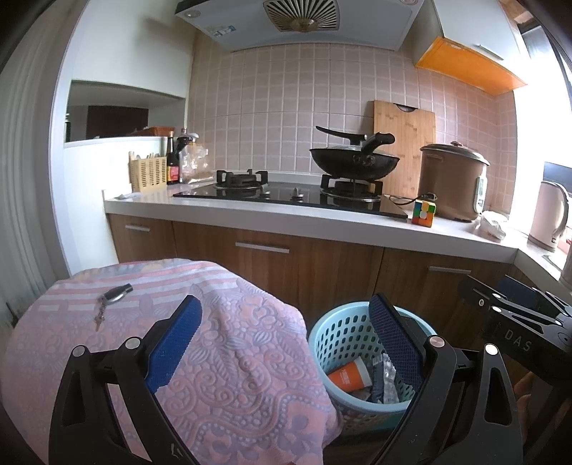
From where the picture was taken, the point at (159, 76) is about 75 cm away.
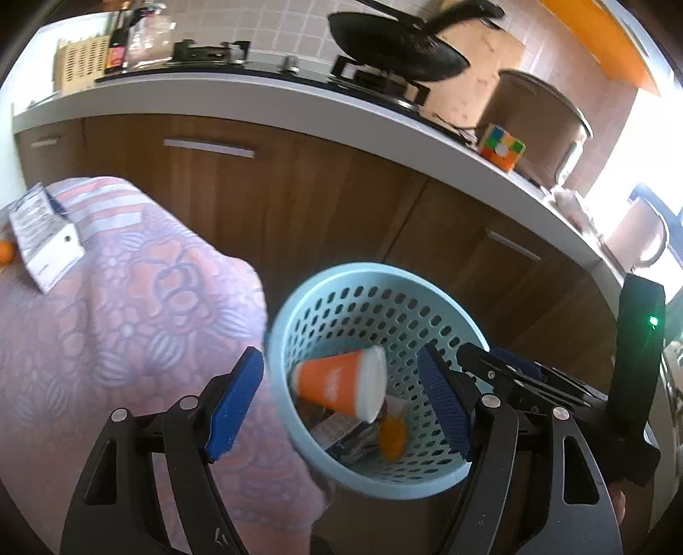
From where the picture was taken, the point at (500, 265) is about 41 cm away.
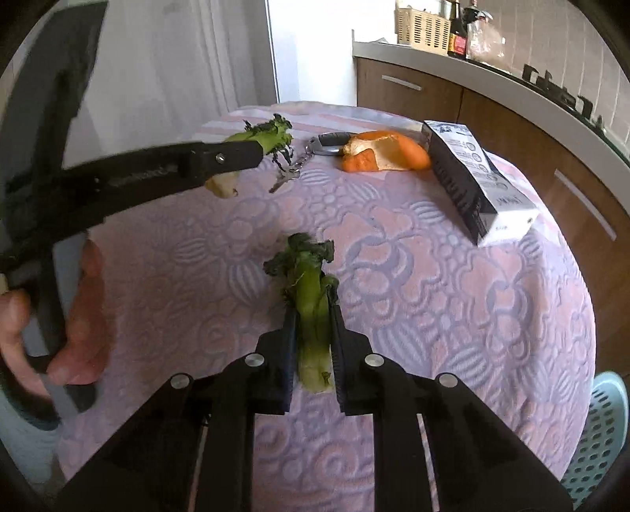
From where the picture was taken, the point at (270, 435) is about 10 cm away.
